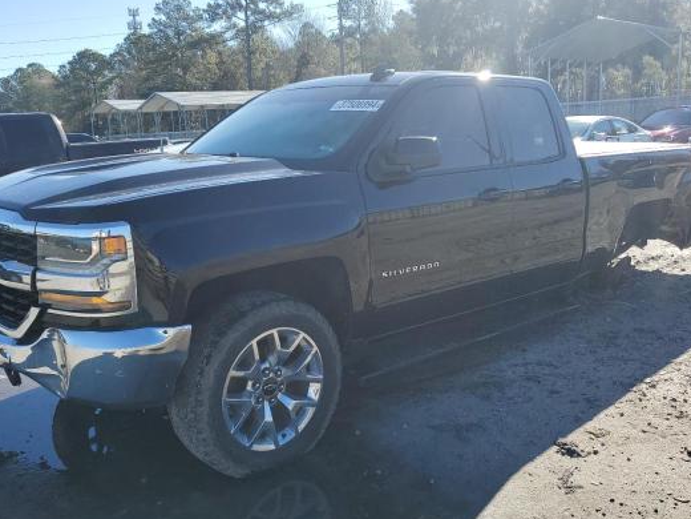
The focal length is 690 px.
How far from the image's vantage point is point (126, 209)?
303 centimetres

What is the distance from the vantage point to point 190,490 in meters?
3.39

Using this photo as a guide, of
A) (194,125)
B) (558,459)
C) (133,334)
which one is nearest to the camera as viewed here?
(133,334)

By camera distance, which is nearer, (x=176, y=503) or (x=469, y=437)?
(x=176, y=503)

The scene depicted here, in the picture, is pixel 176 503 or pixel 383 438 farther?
pixel 383 438

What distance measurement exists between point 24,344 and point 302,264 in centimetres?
138

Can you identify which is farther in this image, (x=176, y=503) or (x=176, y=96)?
(x=176, y=96)

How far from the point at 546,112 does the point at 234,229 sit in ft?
10.1

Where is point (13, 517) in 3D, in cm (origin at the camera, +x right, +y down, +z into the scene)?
(-154, 120, 319)

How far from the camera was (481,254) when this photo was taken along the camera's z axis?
178 inches

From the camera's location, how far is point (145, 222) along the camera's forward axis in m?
3.02

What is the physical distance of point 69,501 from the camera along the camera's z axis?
3.32 metres

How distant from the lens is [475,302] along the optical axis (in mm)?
4657

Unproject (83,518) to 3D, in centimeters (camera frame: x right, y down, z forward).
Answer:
(-121, 119, 317)

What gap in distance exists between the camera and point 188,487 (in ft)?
11.2

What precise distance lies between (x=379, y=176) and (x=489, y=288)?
131cm

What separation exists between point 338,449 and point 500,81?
283cm

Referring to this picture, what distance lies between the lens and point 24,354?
10.4 feet

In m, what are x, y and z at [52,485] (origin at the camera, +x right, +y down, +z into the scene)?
(-1.48, 1.14, 3.46)

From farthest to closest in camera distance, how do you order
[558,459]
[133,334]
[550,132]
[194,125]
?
1. [194,125]
2. [550,132]
3. [558,459]
4. [133,334]

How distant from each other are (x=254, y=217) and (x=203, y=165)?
61cm

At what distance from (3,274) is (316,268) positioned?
154 cm

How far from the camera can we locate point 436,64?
50.7 metres
